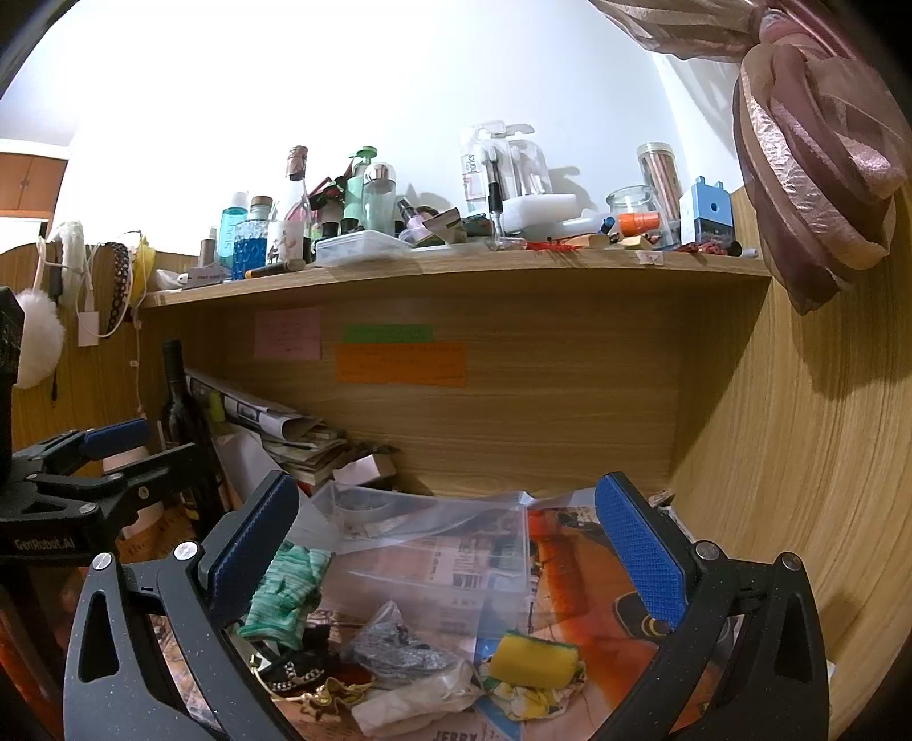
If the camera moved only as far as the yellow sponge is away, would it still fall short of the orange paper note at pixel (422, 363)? Yes.
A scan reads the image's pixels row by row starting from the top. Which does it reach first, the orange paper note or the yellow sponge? The orange paper note.
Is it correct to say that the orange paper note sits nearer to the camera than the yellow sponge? No.
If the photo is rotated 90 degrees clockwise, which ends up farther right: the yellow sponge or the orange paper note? The orange paper note.
